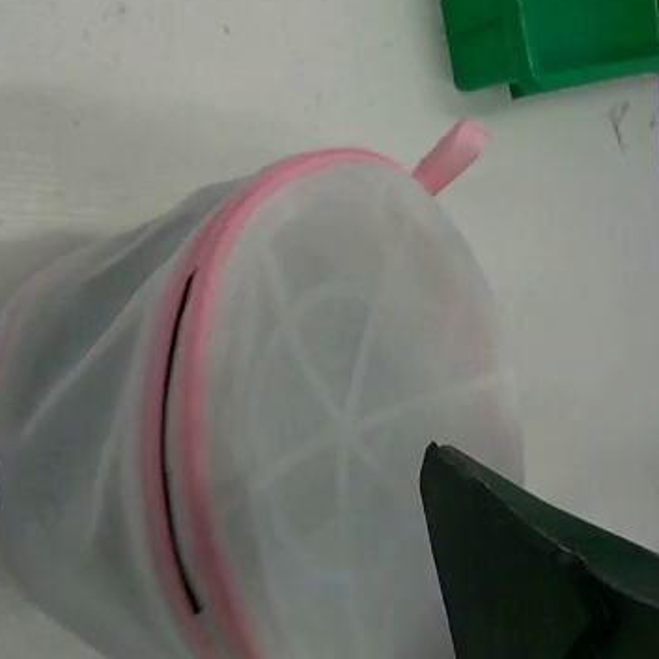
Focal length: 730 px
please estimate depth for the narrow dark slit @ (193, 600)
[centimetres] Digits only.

16

